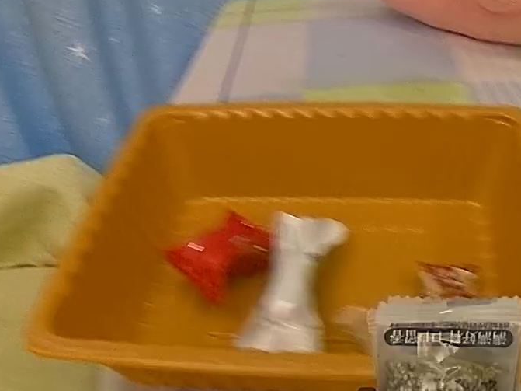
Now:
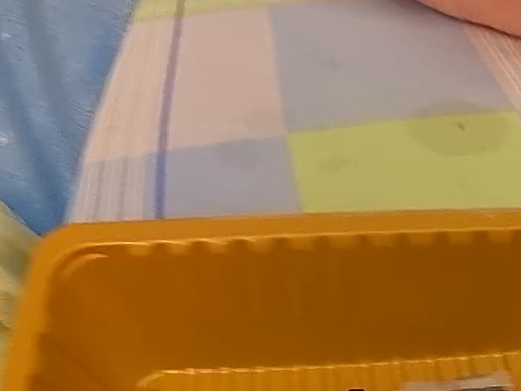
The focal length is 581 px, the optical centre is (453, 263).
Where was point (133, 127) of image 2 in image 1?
[207, 86]
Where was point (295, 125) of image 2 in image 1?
[311, 87]
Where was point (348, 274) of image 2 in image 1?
[310, 135]
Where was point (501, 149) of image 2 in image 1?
[443, 102]
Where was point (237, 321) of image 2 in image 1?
[249, 164]
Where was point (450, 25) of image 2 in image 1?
[433, 33]
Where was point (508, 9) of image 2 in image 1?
[467, 18]
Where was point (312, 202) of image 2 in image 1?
hidden
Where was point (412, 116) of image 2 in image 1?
[388, 84]
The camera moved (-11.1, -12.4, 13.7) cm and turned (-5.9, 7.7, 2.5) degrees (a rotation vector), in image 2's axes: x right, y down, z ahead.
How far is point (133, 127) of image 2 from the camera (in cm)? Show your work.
Same point in image 1: (207, 86)
Lens distortion: too large to triangulate
Depth ≈ 31.3 cm
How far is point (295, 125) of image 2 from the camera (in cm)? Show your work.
Same point in image 1: (311, 87)
Lens distortion: too large to triangulate
Depth ≈ 33.4 cm
